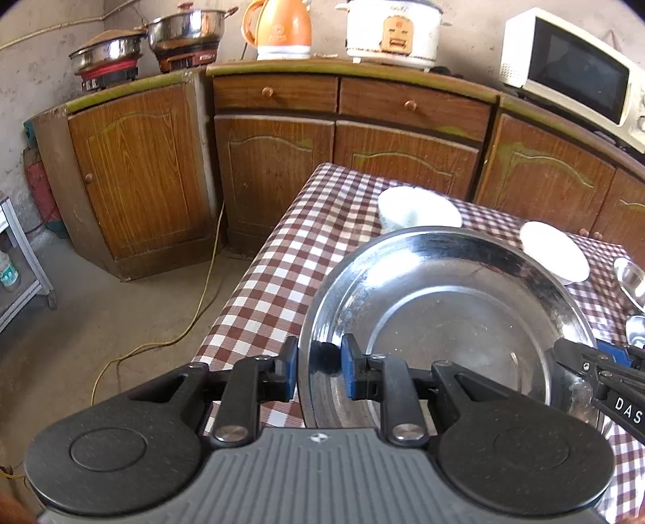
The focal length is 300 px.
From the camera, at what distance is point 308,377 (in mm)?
133

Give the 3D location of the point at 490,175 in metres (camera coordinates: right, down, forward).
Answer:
(0.421, -0.246, 0.636)

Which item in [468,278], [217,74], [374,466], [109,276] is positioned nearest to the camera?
[374,466]

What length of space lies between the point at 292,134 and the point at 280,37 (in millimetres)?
318

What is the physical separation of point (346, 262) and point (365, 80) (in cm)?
62.1

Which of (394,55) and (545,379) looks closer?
(545,379)

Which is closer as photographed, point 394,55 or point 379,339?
point 379,339

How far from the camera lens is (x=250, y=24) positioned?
668 millimetres

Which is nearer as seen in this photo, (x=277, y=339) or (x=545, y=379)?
(x=545, y=379)

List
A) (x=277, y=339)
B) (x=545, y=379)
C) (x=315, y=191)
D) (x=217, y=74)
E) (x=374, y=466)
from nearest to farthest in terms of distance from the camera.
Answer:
(x=374, y=466), (x=545, y=379), (x=277, y=339), (x=315, y=191), (x=217, y=74)

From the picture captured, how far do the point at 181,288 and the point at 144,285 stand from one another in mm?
160

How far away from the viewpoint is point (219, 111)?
75.7 centimetres

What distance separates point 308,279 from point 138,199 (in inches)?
29.21

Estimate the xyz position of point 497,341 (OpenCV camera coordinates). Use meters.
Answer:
(0.117, 0.045, 0.172)

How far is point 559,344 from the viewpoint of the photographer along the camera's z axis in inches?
5.97

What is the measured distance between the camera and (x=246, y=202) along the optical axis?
3.083 feet

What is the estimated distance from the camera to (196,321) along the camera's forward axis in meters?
0.88

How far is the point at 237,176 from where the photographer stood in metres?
0.88

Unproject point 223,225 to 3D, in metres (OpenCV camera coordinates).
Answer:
(-0.353, -0.176, 1.037)

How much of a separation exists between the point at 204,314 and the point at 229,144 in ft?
1.75

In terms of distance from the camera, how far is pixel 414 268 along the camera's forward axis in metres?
0.20

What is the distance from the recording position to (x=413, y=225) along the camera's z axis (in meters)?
0.48

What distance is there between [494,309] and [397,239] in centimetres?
8.5
